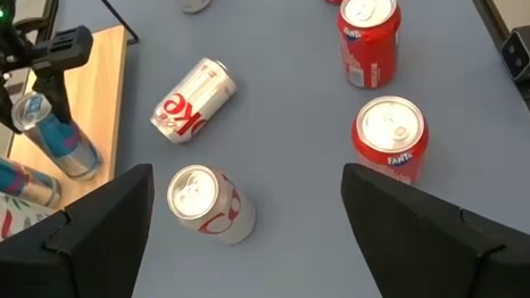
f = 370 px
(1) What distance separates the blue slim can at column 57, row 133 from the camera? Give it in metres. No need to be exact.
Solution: around 0.42 m
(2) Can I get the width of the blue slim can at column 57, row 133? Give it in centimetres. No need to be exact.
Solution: around 4 cm
